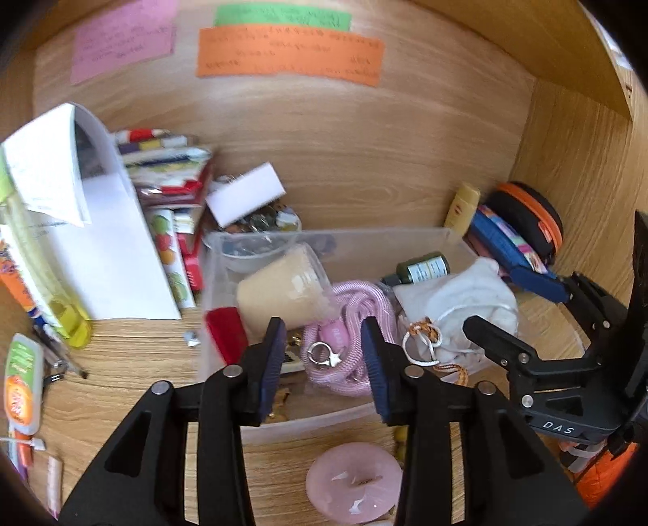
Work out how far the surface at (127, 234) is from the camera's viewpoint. 14.3 cm
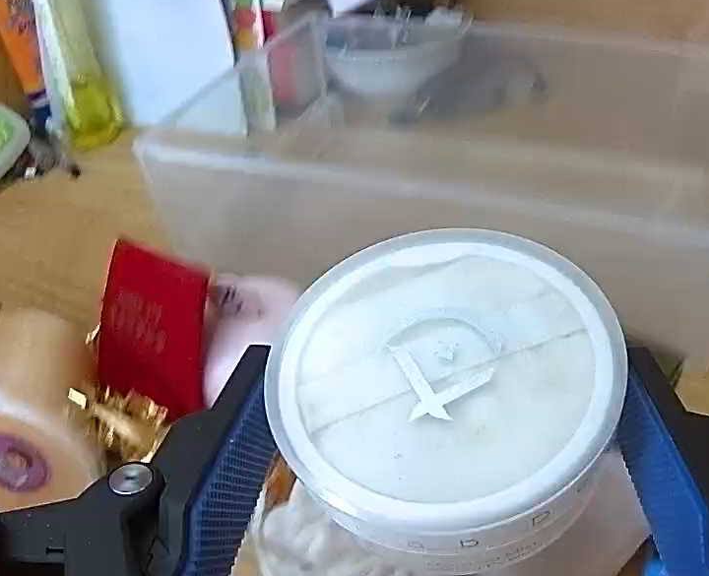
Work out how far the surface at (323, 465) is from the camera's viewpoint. 9.6 cm
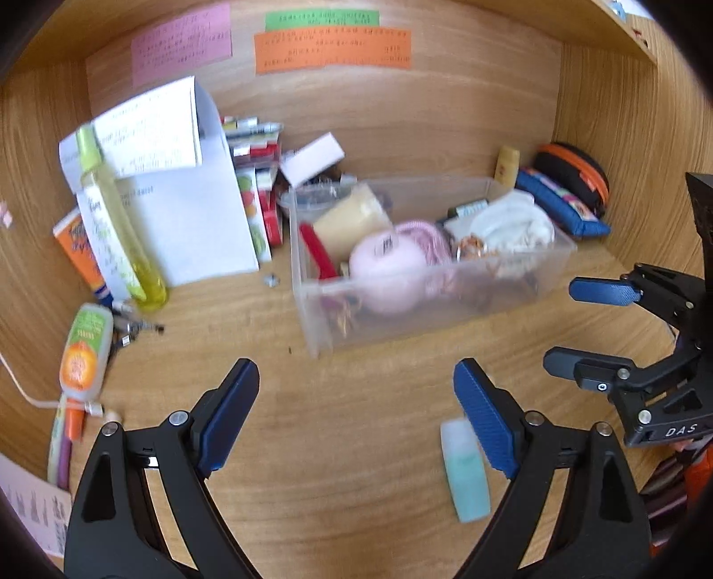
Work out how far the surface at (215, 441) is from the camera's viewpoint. 6.6 cm
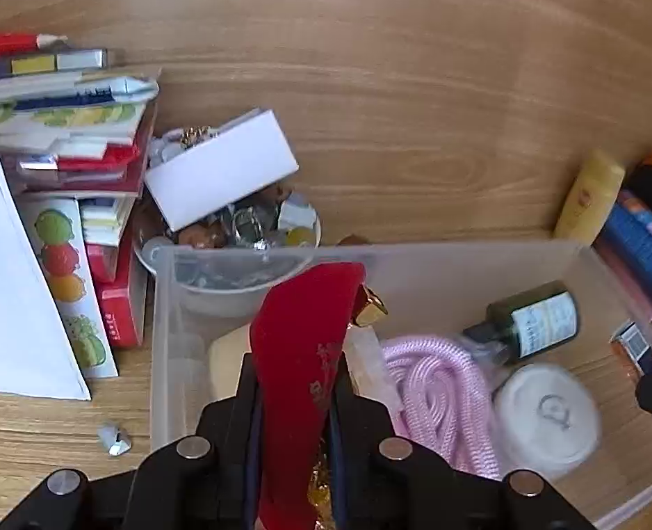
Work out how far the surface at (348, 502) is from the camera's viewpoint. 6.9 cm
